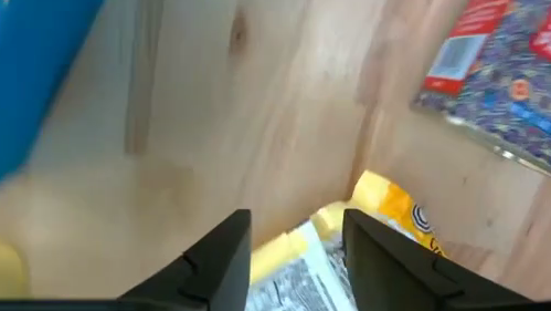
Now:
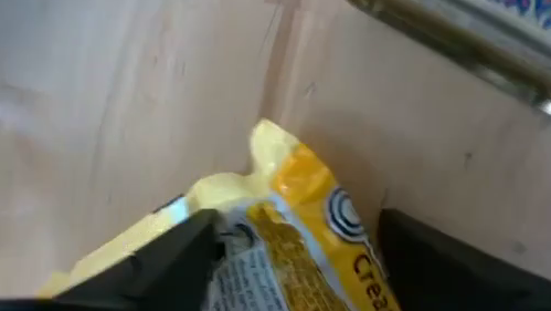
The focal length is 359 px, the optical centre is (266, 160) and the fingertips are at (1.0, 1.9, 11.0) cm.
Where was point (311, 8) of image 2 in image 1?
[383, 108]
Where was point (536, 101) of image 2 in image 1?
[498, 151]
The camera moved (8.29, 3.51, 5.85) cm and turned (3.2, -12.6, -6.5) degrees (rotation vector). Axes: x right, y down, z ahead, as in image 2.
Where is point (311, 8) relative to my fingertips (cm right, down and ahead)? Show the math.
Same point in image 1: (383, 108)
Lens distortion: small
Corrected for the turn = (383, 108) rotated by (-3.2, 12.6, 6.5) degrees = (482, 144)
Parallax in x = 482 - 311 = 171 px
Pixels from centre = 482 - 266 = 216 px
Depth = (focal length * move right - pixels from centre * move ahead) / parallax = (359 * 8.29 - 216 * 5.85) / 171 = (2976.11 - 1263.6) / 171 = 1712.51 / 171 = 10.0 cm
Right of the camera = (x - centre x) * depth / focal length = (311 - 266) * 10.0 / 359 = 1.3 cm
Down from the camera = (y - centre y) * depth / focal length = (8 - 160) * 10.0 / 359 = -4.2 cm
From the fingertips = (right, down, depth) - fingertips = (1.3, -4.2, 10.0) - (1.0, 1.9, 11.0) = (0.3, -6.1, -1.0) cm
Would closing now pinch that exact spot? no
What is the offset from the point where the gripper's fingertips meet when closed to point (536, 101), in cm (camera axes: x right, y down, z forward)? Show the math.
Same point in image 1: (498, 151)
Lens distortion: small
Corrected for the turn = (498, 151) rotated by (-3.2, 12.6, 6.5) degrees = (630, 208)
Parallax in y = 208 - 101 = 107 px
Pixels from centre = 208 - 160 = 48 px
Depth = (focal length * move down - pixels from centre * move ahead) / parallax = (359 * 3.51 - 48 * 5.85) / 107 = (1260.09 - 280.8) / 107 = 979.29 / 107 = 9.2 cm
Right of the camera = (x - centre x) * depth / focal length = (536 - 266) * 9.2 / 359 = 6.9 cm
Down from the camera = (y - centre y) * depth / focal length = (101 - 160) * 9.2 / 359 = -1.5 cm
From the fingertips = (right, down, depth) - fingertips = (6.9, -1.5, 9.2) - (1.0, 1.9, 11.0) = (5.9, -3.4, -1.8) cm
Would closing now pinch that exact spot? no
